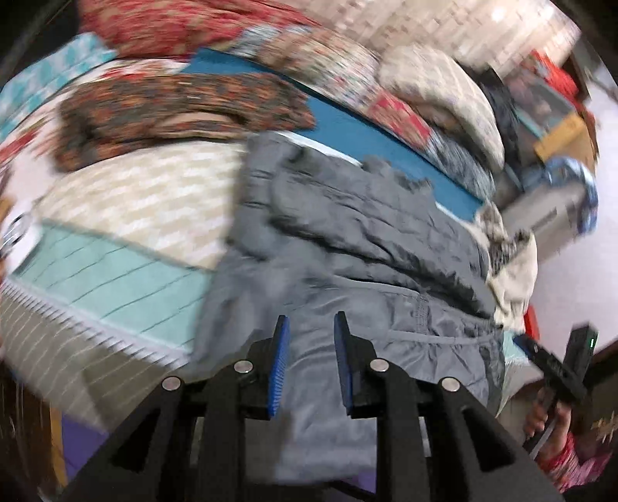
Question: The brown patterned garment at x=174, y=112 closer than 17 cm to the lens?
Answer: No.

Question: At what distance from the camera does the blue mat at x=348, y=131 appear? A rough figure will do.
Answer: 53 cm.

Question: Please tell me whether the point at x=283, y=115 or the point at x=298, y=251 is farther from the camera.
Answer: The point at x=283, y=115.

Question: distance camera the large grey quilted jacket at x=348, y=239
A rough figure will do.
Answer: 24 cm.

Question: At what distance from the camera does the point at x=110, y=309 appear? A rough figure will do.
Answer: 14 cm.

